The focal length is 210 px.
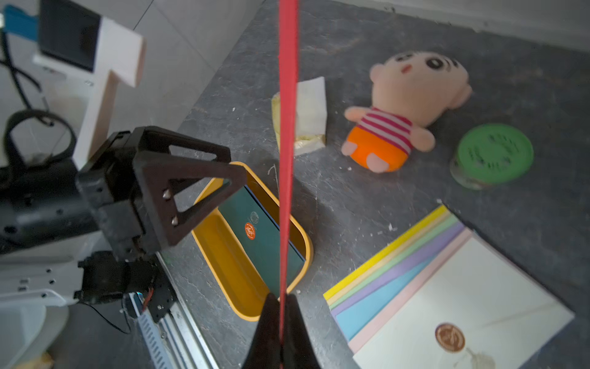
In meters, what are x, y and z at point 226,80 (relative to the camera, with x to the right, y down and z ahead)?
(-0.161, -0.267, 0.566)

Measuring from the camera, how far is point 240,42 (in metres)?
0.582

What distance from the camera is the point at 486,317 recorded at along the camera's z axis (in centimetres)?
25.7

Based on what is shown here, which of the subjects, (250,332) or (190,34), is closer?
(250,332)

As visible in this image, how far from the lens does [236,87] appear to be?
1.781ft

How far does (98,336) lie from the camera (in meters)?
0.518

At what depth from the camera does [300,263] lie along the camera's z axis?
0.983 feet

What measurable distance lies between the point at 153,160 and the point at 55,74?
6.4 centimetres

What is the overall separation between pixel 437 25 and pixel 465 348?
1.558 feet

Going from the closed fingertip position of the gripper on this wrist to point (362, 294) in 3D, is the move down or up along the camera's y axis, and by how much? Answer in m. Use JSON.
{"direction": "down", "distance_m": 0.105}

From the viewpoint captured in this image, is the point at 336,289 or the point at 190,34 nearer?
the point at 336,289

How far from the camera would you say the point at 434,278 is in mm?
286

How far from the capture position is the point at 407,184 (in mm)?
328

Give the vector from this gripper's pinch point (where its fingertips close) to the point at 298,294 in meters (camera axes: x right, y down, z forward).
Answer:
(0.022, 0.125, 0.259)

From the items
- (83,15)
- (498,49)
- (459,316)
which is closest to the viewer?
(83,15)

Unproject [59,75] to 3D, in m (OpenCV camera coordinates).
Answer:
(-0.127, -0.057, 0.116)

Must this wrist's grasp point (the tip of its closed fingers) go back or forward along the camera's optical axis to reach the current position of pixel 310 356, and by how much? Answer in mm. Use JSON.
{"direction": "back", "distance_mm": 32}

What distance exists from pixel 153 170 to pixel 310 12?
0.552 m

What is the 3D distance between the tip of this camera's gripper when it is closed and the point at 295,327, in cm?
2.2

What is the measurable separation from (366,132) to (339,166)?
8.5 centimetres

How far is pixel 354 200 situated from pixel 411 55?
216 millimetres

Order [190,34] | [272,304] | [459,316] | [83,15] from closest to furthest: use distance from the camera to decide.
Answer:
[272,304] → [83,15] → [459,316] → [190,34]

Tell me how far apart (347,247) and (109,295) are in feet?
1.522

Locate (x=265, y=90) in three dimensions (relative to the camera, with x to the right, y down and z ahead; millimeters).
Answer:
(-47, -210, 498)

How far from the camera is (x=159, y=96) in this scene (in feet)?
1.977

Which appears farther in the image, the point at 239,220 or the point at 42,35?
the point at 239,220

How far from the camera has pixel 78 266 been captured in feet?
1.212
